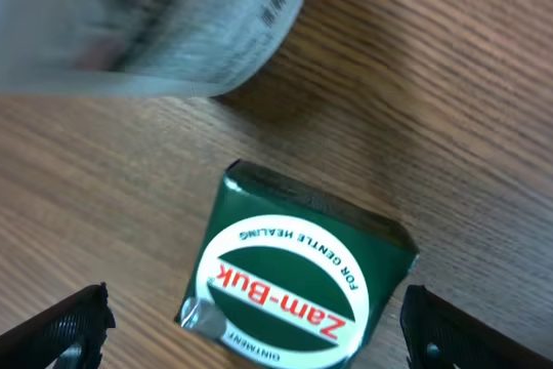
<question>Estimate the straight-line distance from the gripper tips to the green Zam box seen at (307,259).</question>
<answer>About 0.02 metres</answer>
